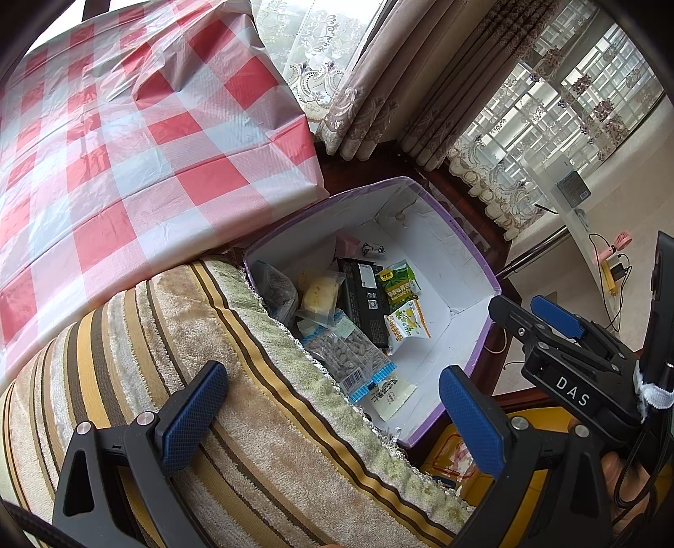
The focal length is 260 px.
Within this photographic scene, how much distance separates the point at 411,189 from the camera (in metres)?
0.382

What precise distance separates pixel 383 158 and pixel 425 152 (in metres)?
0.275

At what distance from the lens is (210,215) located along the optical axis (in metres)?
0.190

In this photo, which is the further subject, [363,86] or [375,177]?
[375,177]

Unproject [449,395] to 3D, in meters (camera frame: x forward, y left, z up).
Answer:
(0.094, -0.048, -0.043)

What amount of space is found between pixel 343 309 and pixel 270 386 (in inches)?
8.82

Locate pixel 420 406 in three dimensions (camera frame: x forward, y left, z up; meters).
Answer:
(0.273, -0.103, -0.134)

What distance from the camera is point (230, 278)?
0.174 metres

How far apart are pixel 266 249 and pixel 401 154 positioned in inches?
63.18

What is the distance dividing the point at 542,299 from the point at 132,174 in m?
0.395

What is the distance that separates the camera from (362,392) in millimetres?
264

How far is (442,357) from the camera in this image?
35.8 cm

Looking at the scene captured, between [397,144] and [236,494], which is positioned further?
[397,144]

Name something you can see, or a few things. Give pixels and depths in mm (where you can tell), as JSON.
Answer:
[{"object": "purple-rimmed white box", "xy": [464, 270], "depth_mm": 397}, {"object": "black packet", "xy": [365, 302], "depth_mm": 345}, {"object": "red-checked plastic cloth", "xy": [105, 160]}, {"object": "striped cushion", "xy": [260, 428], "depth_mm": 96}]

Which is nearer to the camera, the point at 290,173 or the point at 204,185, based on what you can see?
the point at 204,185

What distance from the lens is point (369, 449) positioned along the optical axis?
0.114m

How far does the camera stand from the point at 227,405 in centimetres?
9.7

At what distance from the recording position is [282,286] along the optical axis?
270 millimetres
